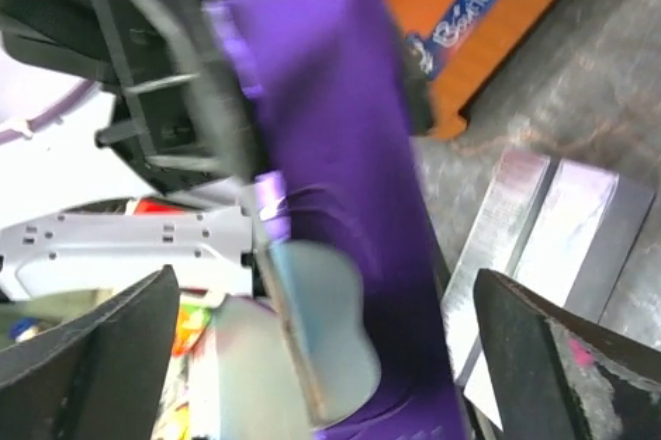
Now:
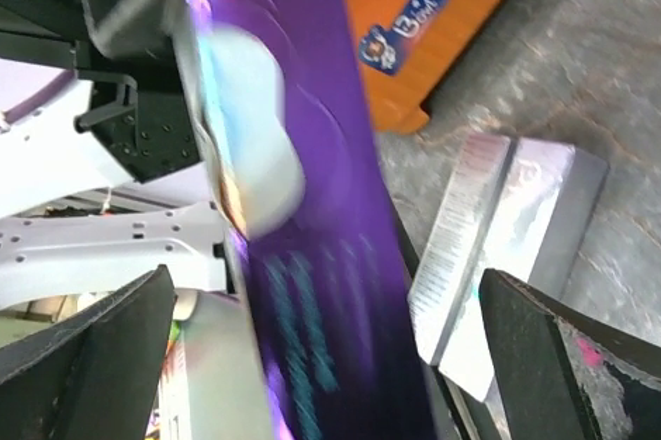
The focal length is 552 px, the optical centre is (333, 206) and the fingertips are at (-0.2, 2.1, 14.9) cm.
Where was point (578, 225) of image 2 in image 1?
[618, 256]
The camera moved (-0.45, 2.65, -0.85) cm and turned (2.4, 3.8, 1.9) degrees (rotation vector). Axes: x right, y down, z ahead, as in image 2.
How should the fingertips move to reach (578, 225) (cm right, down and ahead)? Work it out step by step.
Same point in image 1: (618, 256)
Lens distortion: small
Without the rotation = (618, 256) rotated by (-2.4, -3.8, -1.9) degrees = (576, 269)
Disparity in y = 269 - 225 = 44 px
Pixels from centre = 269 - 206 = 63 px
Depth = (focal length * move down - pixels from centre * move ahead) / disparity = (552 * 2.65 - 63 * (-0.85)) / 44 = (1462.8 - (-53.55)) / 44 = 1516.35 / 44 = 34.5 cm
Right of the camera ~ 15.5 cm
Down from the camera ~ 1.2 cm
Offset = (right, down, depth) - fingertips = (15.5, 1.2, 34.5) - (-0.2, 2.1, 14.9) = (15.7, -0.9, 19.6) cm
Is that point where the fingertips would close? no
